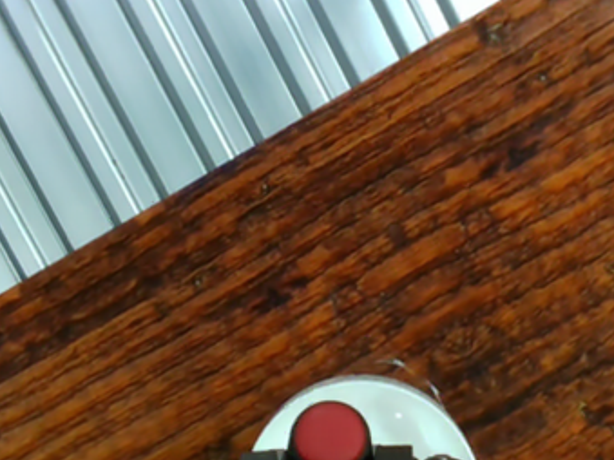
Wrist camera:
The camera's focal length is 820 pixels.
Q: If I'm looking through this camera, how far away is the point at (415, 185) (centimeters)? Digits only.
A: 58
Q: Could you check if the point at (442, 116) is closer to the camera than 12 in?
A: no
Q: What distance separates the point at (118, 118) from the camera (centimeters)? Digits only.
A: 60
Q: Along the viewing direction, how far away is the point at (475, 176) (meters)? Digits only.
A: 0.58
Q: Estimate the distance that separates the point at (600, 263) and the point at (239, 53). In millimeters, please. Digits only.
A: 297
